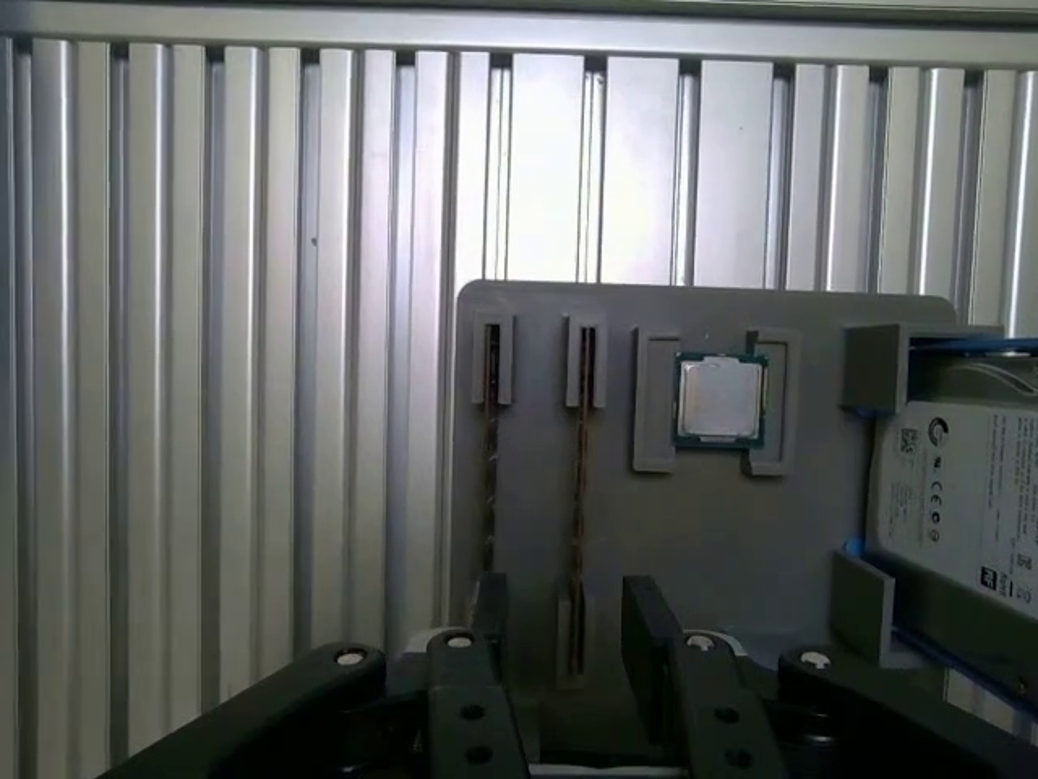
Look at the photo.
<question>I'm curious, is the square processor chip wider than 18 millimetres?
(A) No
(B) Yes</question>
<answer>B</answer>
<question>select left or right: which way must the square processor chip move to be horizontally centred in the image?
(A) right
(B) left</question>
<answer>B</answer>
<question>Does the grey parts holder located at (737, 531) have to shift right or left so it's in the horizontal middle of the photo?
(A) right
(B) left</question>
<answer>B</answer>
